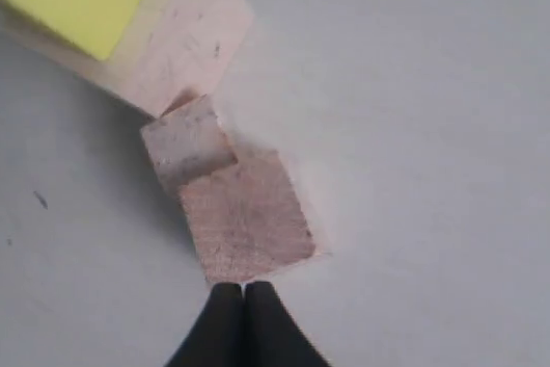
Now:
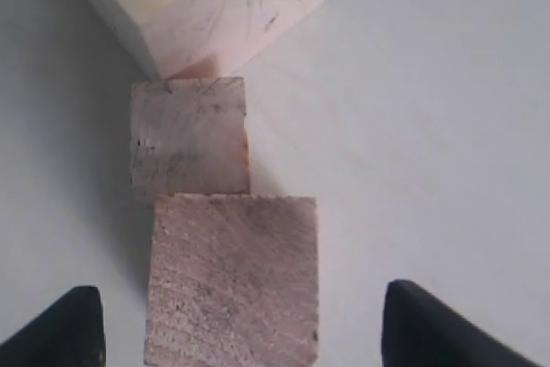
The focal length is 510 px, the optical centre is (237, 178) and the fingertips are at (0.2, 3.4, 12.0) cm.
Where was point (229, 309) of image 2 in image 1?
[248, 239]
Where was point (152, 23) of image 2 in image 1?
[126, 90]
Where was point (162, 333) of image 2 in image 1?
[213, 269]
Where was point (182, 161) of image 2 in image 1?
[188, 162]
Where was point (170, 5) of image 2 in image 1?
[131, 75]
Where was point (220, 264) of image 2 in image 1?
[232, 214]
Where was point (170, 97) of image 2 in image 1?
[165, 127]
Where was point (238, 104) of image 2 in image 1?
[209, 112]
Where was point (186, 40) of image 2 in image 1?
[157, 89]
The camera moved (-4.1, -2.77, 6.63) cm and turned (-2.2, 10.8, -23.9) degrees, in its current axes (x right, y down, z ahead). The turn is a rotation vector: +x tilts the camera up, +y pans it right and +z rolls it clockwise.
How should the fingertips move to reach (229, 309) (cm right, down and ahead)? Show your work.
Match in image 1: (248, 239)
Lens distortion: small
With the camera's turn undone = (248, 239) rotated by (2.2, -10.8, 23.9) degrees = (132, 200)
Shift in y = 200 - 309 = -109 px
Pixels from centre = 200 - 178 = 22 px
Depth = (focal length * move down - pixels from centre * move ahead) / shift = (510 * (-2.77) - 22 * 6.63) / (-109) = (-1412.7 - 145.86) / (-109) = -1558.56 / (-109) = 14.3 cm
Right of the camera = (x - centre x) * depth / focal length = (229 - 237) * 14.3 / 510 = -0.2 cm
Down from the camera = (y - centre y) * depth / focal length = (309 - 178) * 14.3 / 510 = 3.7 cm
From the fingertips = (right, down, depth) - fingertips = (-0.2, 3.7, 14.3) - (0.2, 3.4, 12.0) = (-0.4, 0.3, 2.3) cm
Would closing now pinch that exact spot? no
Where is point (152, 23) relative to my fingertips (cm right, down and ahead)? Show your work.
Match in image 1: (126, 90)
Lens distortion: small
With the camera's turn undone = (126, 90) rotated by (2.2, -10.8, 23.9) degrees = (75, 4)
Shift in x = 75 - 152 = -77 px
Pixels from centre = 75 - 237 = -162 px
Depth = (focal length * move right - pixels from centre * move ahead) / shift = (510 * (-4.1) - (-162) * 6.63) / (-77) = (-2091 - (-1074.06)) / (-77) = -1016.94 / (-77) = 13.2 cm
Right of the camera = (x - centre x) * depth / focal length = (152 - 237) * 13.2 / 510 = -2.2 cm
Down from the camera = (y - centre y) * depth / focal length = (23 - 178) * 13.2 / 510 = -4.0 cm
From the fingertips = (right, down, depth) - fingertips = (-2.2, -4.0, 13.2) - (0.2, 3.4, 12.0) = (-2.4, -7.4, 1.2) cm
Would closing now pinch that exact spot? no
